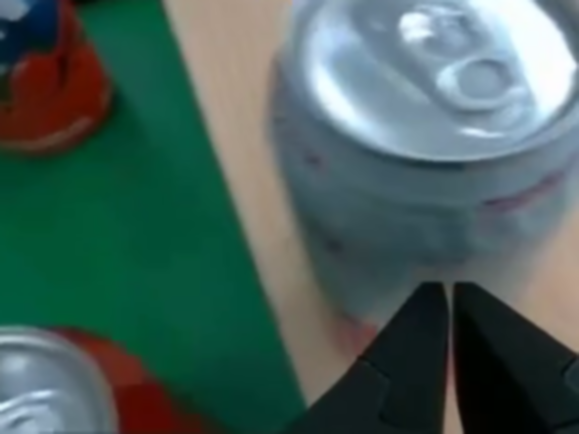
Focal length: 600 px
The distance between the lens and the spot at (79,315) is 26.4 cm.
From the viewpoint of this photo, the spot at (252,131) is 24.6 cm away.
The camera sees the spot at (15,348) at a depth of 13.3 cm.
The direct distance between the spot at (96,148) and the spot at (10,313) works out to 8.3 cm.
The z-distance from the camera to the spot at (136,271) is 27.0 cm.
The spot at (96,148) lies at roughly 30.5 cm from the camera.
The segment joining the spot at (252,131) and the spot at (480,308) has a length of 17.0 cm.
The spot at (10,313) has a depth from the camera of 26.9 cm.
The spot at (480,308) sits 8.9 cm from the camera.
